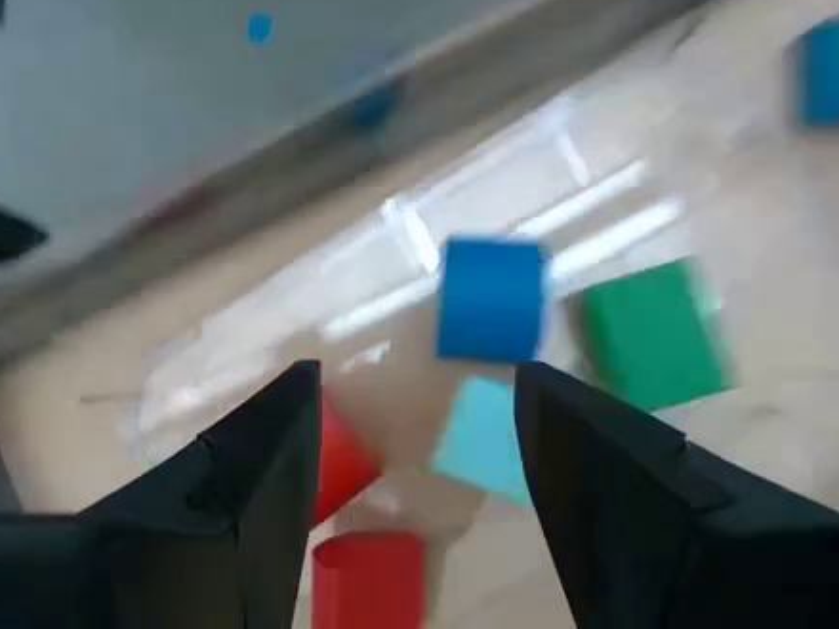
**The green block at column 649, row 326 is not as close as the blue block at column 492, row 286 to which side edge of the photo, right or left?**
left

**If y coordinates were measured upward from the bottom edge of the photo, which of the green block at column 649, row 326 or the red half-round block at column 368, row 563 would have the smaller y?**
the red half-round block

**After img = np.fliplr(img), which side of the green block at column 649, row 326 is the red half-round block at column 368, row 563 on, left or right?**
right

